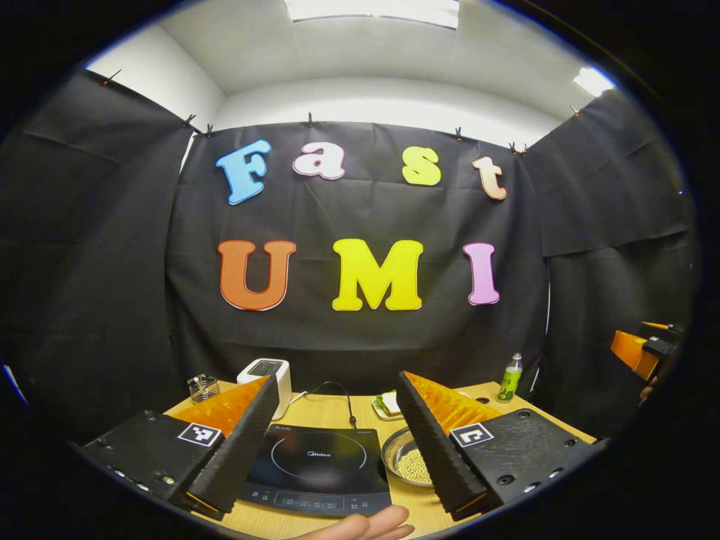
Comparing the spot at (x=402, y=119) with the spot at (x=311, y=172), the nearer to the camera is the spot at (x=311, y=172).
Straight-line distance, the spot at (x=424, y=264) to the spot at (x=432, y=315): 0.217 metres.
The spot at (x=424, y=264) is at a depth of 0.875 metres.
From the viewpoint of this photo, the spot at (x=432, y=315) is 0.848 metres away.
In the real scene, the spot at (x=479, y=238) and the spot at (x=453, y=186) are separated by 0.281 metres, point to point.
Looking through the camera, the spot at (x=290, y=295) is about 0.821 metres away.
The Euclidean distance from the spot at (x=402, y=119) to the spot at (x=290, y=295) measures 1.209 metres.
